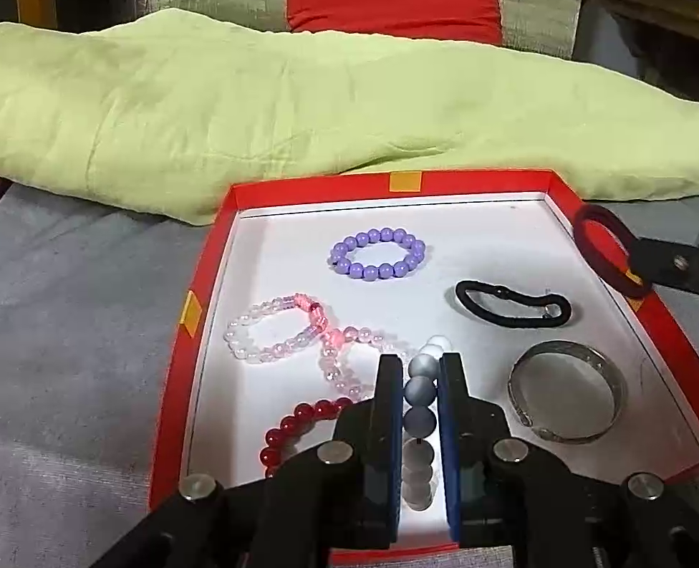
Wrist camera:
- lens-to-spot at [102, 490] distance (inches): 6.8
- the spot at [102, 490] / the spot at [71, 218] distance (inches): 10.3
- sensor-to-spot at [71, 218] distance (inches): 13.3
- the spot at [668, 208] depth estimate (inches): 14.0
